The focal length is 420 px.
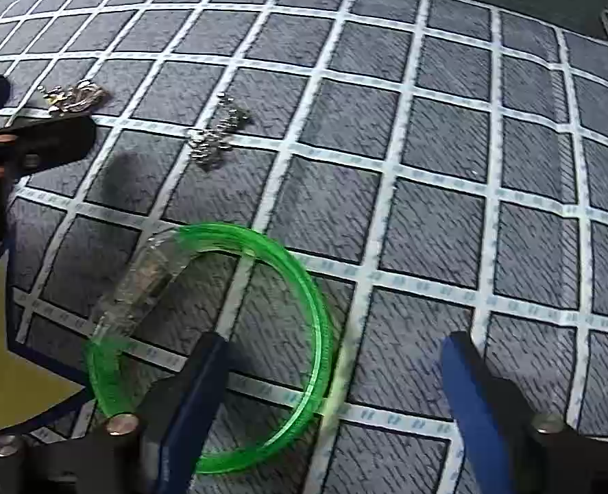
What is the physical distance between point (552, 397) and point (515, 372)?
17 millimetres

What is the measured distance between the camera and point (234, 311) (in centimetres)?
13.4

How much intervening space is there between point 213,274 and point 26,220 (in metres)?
0.094

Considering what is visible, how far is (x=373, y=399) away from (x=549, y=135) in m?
0.131

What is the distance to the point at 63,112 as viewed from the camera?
0.579 ft

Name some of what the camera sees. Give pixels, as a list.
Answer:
- green bangle (320, 338)

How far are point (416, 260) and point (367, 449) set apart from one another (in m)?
0.063

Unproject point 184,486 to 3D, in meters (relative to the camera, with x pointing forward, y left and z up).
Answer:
(0.073, 0.025, -0.048)

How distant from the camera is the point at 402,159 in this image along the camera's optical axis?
6.05 inches

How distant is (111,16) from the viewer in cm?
21.1

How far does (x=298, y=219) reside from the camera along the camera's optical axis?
0.477 ft

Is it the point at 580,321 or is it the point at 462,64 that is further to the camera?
the point at 462,64

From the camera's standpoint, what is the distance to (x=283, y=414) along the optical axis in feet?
0.396

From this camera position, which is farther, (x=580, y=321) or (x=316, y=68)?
(x=316, y=68)

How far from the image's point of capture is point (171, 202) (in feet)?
0.499

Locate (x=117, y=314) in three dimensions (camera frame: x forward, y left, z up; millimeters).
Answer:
(129, 62, -22)

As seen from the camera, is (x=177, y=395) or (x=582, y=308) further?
(x=582, y=308)

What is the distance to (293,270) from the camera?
126 millimetres
